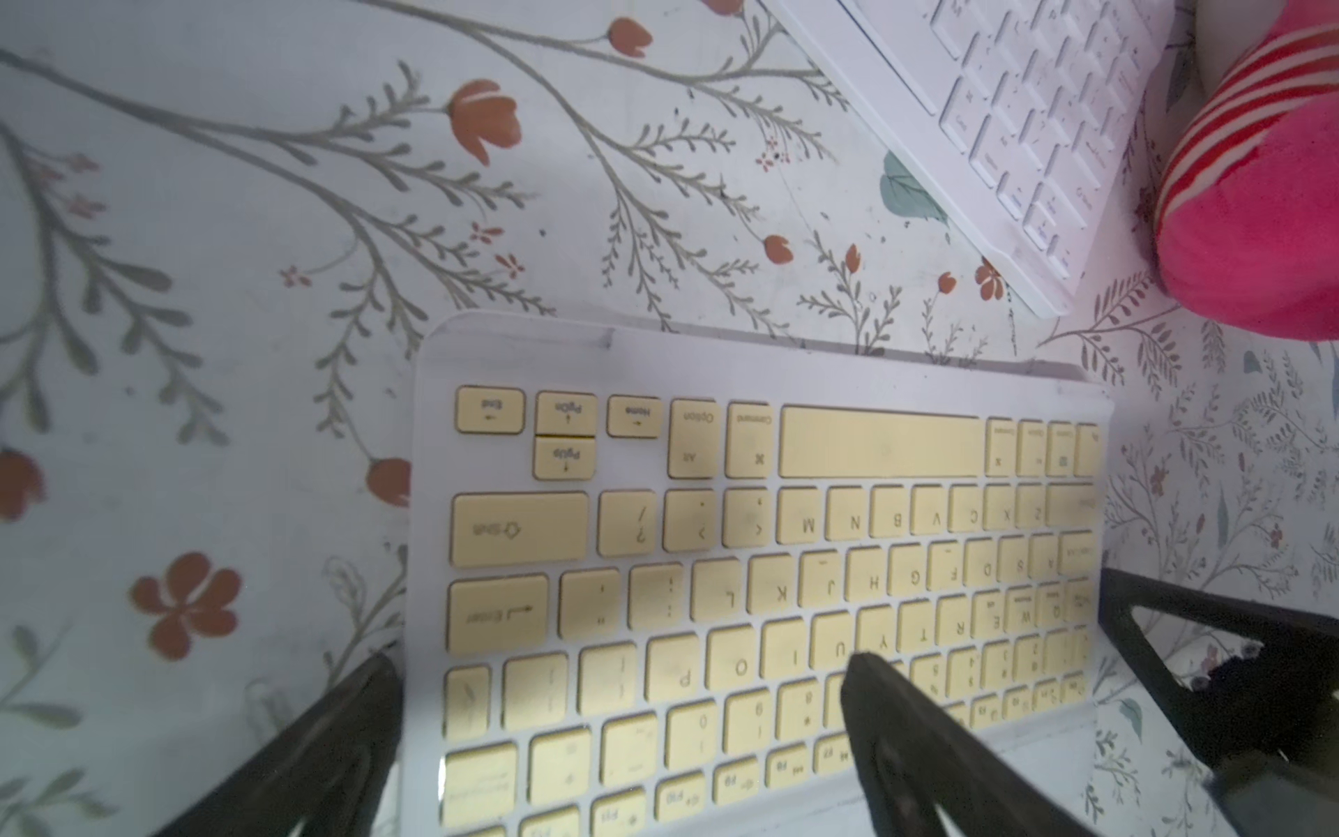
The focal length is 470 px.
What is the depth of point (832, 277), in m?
0.13
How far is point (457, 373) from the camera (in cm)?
9.2
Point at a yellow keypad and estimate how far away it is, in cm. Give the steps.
Location: (761, 535)
Edge pixels: (747, 488), (747, 547)
Size in the image = 547 - 488 = 59 px
Physical size ~ 1.4 cm
Distance = focal length * physical size / size in the image = 470 * 1.4 / 59 = 11.2 cm
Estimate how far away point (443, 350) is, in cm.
9.1
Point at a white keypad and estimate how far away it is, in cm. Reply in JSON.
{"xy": [1016, 109], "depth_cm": 15.2}
